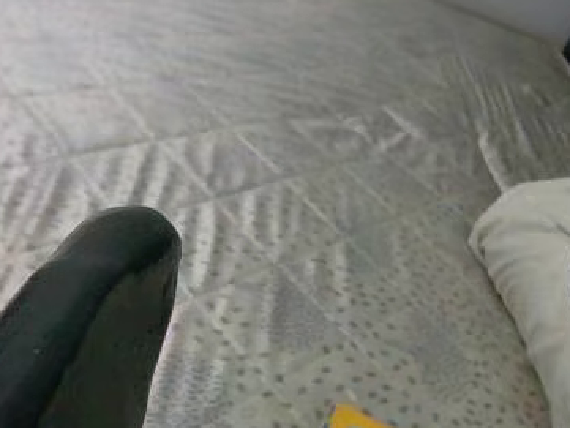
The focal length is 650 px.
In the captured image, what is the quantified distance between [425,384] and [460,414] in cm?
4.0

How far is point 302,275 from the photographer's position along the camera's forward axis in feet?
2.052

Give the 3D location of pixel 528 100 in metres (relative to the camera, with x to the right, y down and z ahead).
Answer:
(0.456, -0.214, 1.156)

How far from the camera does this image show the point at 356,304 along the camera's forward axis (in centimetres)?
62.1

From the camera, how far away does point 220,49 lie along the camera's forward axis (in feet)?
2.938

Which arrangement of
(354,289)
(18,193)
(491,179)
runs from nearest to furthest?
(18,193) → (354,289) → (491,179)

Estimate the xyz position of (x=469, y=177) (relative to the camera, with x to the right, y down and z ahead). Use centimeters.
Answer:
(26.2, -5.2, 88.4)

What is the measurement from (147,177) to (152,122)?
0.094 meters

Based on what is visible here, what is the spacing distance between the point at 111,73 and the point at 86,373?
0.742 m

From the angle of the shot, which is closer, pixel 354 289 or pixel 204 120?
pixel 354 289

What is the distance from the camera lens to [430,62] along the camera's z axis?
3.693 ft

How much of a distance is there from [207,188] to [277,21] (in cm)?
46.1

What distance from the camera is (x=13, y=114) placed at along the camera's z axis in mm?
659

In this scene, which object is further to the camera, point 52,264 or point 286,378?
point 286,378

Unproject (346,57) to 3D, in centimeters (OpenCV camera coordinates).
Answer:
(10.0, -25.4, 102.3)

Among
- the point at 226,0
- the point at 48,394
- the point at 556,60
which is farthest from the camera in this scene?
the point at 556,60

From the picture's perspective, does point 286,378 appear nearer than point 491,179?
Yes

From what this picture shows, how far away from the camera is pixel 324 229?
0.688m

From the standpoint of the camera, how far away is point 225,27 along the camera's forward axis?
0.953 m

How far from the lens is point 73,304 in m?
0.072

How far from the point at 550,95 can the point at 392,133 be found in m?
0.501

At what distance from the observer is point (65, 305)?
7.2cm

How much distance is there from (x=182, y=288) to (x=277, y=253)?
0.111 meters
